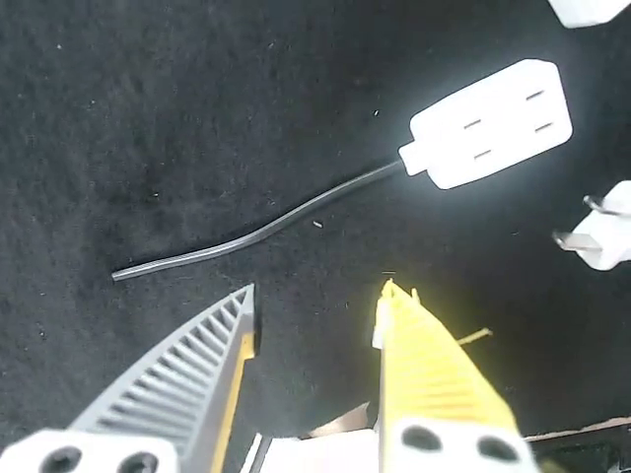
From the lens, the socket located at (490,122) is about 15.2 centimetres away.
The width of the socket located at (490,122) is 3.2 centimetres.
